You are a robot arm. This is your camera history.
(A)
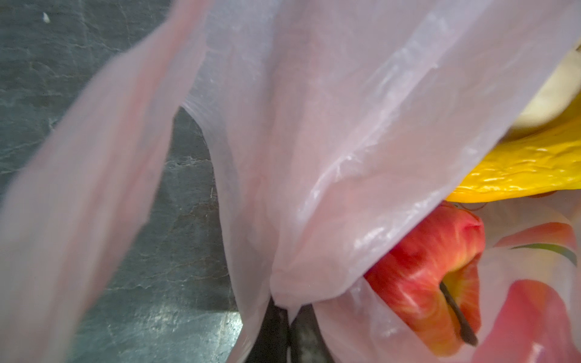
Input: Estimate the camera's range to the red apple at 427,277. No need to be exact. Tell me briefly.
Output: Its depth is about 0.08 metres.
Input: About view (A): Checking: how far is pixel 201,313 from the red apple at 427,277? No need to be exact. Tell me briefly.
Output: Close to 0.11 metres.
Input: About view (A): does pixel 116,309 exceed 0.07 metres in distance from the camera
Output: Yes
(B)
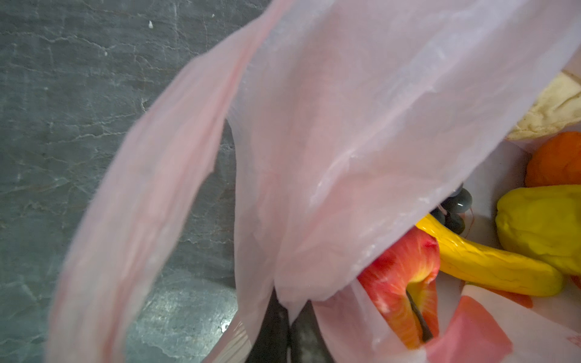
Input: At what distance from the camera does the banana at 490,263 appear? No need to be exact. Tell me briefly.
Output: Somewhere near 0.15 metres.
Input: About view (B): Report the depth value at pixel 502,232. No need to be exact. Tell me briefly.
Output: The depth is 0.18 metres.
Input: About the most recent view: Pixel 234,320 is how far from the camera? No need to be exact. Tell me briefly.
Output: About 0.13 metres.
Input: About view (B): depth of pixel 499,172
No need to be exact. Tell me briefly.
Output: Its depth is about 0.20 metres.
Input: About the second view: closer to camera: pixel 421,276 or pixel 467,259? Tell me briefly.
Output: It looks like pixel 421,276 is nearer.
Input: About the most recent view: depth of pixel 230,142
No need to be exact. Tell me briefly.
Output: 0.14 metres.
